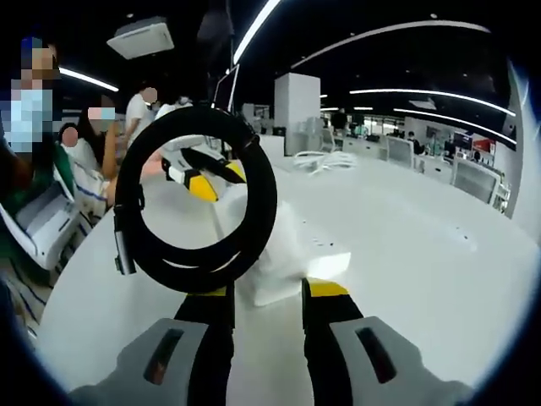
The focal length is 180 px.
Q: What's farther from the viewpoint: point (258, 117) or point (253, 334)?
A: Point (258, 117), it's more distant.
Q: How far away from the viewer does point (310, 106) sit?
A: 422.2 centimeters from the camera.
Q: Depth check: is point (298, 95) in front of point (352, 194) from the camera's point of view? (Y/N)
A: N.
Q: From the camera, how far is point (401, 243)?
A: About 19.4 centimeters from the camera.
